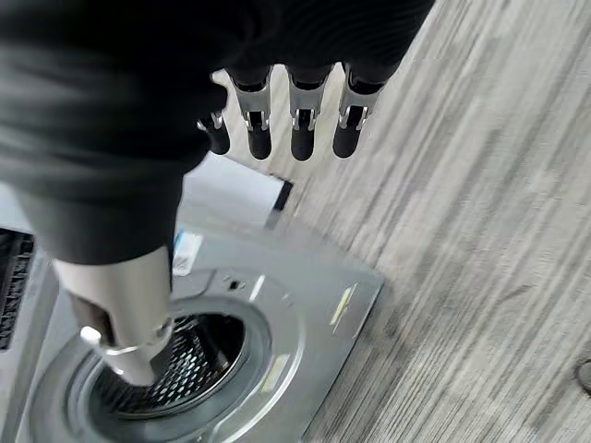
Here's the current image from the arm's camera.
**So which is further, point (46, 416) or point (350, 344)?**
Depth comparison of point (46, 416) and point (350, 344): the farther is point (350, 344).

**Does point (392, 382) sit beyond the 200cm mark from the camera? Return a boolean.**
false

**What's the camera's distance to point (219, 231)?**
Judging by eye, point (219, 231) is 45.1cm from the camera.

**What distance separates point (390, 251) from point (46, 416)?**
The real-world distance between point (390, 251) and point (46, 416) is approximately 73.5cm.

